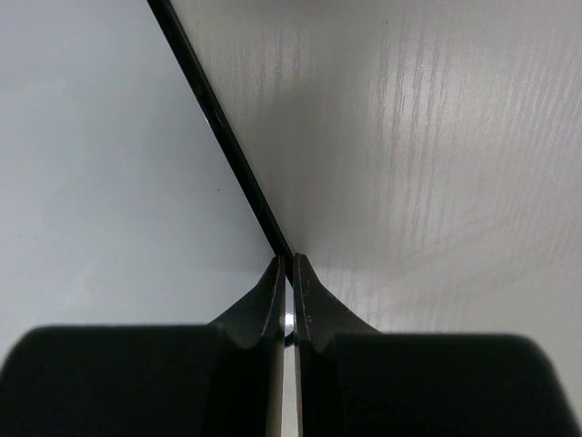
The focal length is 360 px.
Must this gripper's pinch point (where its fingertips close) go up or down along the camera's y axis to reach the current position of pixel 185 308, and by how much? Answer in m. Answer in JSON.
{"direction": "down", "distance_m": 0.021}

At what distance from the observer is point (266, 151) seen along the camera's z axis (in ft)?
0.417

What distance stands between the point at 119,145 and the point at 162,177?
0.062 feet

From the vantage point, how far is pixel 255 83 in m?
0.117

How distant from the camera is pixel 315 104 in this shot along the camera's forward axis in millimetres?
119

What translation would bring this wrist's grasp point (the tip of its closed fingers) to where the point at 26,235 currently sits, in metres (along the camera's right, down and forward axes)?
(-0.114, -0.012, 0.004)

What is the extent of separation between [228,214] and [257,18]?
0.225 feet

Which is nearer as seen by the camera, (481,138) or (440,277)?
(481,138)

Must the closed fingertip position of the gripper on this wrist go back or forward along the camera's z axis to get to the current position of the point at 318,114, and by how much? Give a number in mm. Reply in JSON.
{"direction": "back", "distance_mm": 29}

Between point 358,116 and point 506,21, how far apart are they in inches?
1.95

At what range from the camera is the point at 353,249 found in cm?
14.2

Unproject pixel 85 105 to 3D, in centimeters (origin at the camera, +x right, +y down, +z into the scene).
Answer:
(-7.4, -4.2, 12.5)

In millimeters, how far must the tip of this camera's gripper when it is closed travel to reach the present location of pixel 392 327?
55

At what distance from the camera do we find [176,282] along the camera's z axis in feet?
0.513

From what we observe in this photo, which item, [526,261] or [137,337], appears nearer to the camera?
[137,337]

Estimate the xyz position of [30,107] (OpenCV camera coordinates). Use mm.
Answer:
(-95, -42, 128)

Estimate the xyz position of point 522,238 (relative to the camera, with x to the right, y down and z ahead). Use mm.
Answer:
(88, 6, 134)

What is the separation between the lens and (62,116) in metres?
0.128

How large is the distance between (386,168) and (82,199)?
12.0 cm

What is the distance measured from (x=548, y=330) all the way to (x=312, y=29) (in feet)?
0.508

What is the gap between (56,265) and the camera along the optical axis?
15.9 centimetres

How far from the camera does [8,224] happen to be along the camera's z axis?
0.151m

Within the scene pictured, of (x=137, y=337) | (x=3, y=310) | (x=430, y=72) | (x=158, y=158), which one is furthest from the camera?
(x=3, y=310)

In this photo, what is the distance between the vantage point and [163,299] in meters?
0.162

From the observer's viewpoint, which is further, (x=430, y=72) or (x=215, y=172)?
(x=215, y=172)

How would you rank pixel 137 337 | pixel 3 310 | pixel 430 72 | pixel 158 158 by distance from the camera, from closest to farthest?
pixel 137 337 < pixel 430 72 < pixel 158 158 < pixel 3 310
